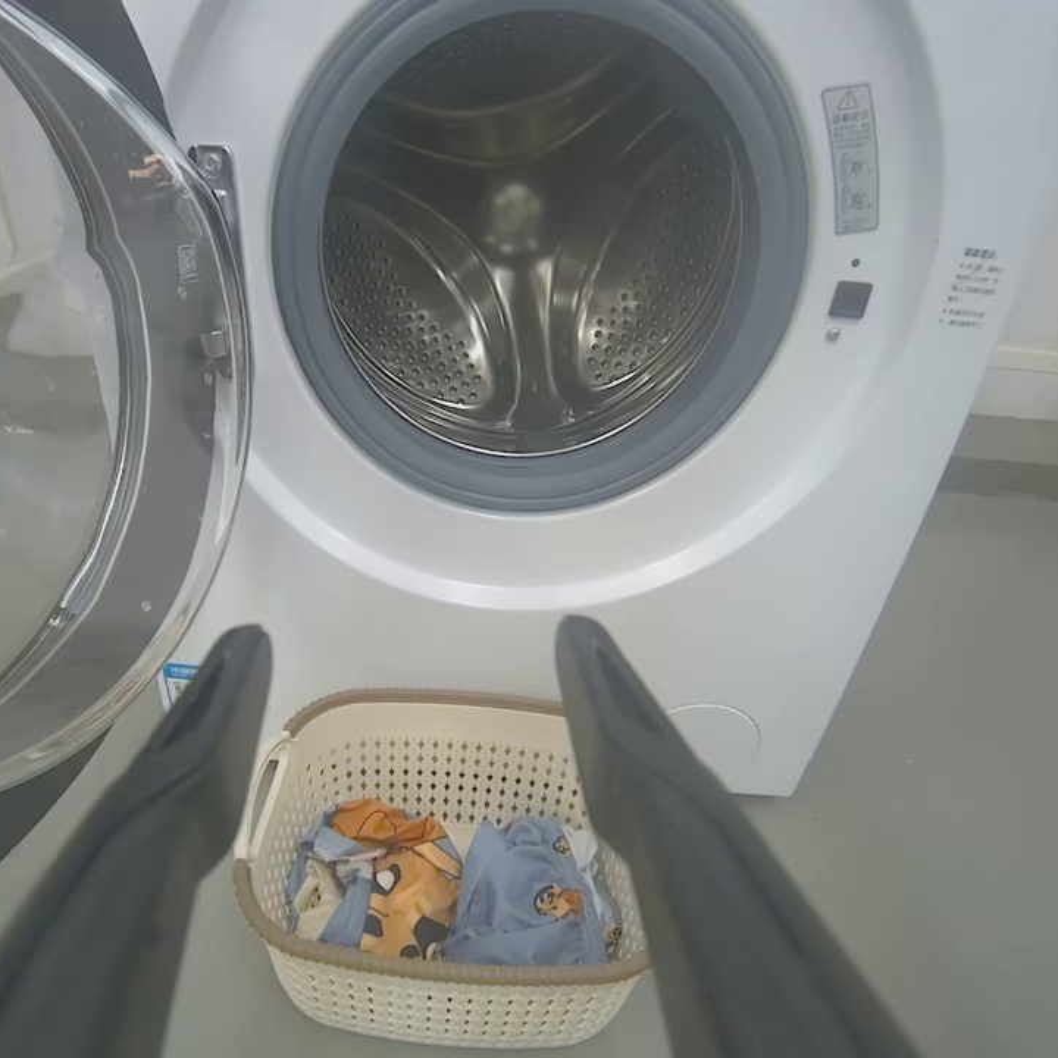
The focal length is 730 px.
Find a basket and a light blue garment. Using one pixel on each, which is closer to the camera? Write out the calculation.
Basket: at (456, 754), depth ~ 61.4 cm
Light blue garment: at (522, 872), depth ~ 51.5 cm
Depths: 51.5 < 61.4
Closer to the camera: light blue garment
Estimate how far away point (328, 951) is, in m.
0.407
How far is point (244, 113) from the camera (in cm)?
41.3
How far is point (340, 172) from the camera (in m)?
0.435
